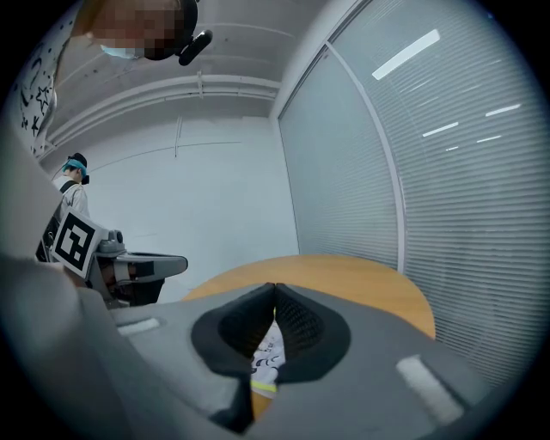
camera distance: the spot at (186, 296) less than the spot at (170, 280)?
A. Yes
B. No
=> A
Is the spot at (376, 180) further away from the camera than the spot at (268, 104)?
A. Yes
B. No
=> B
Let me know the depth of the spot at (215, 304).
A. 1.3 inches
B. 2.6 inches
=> B
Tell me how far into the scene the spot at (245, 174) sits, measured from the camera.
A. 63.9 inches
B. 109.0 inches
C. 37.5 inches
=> A
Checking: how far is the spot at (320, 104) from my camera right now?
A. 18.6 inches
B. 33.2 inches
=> B
